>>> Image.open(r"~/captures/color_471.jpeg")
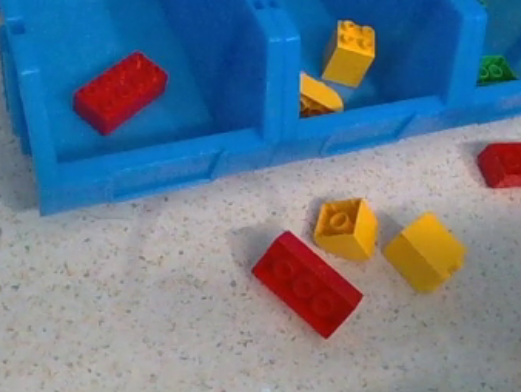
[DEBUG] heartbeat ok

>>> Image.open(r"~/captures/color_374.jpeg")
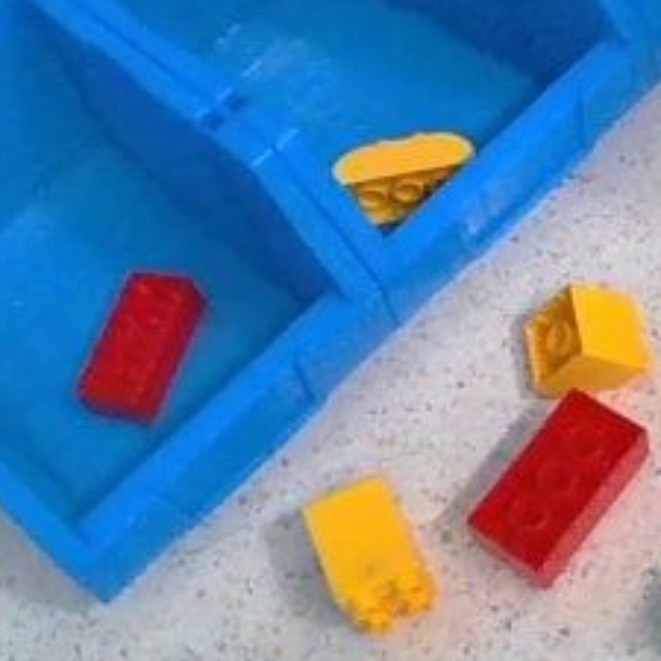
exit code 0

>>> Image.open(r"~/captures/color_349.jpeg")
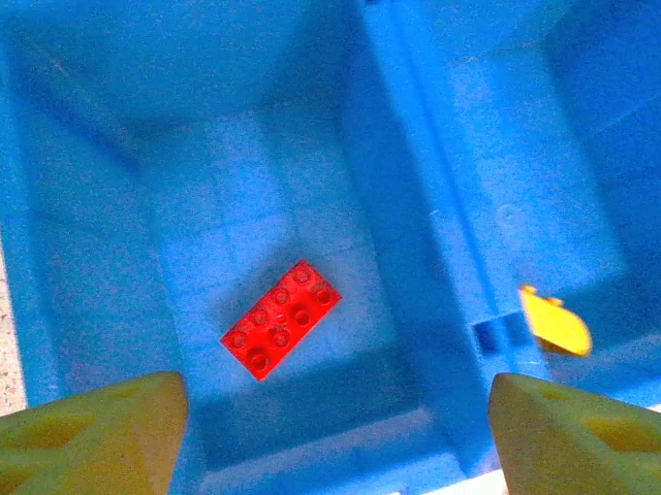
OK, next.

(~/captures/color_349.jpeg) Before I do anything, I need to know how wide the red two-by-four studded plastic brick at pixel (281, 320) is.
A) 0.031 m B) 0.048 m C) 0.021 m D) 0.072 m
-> A)
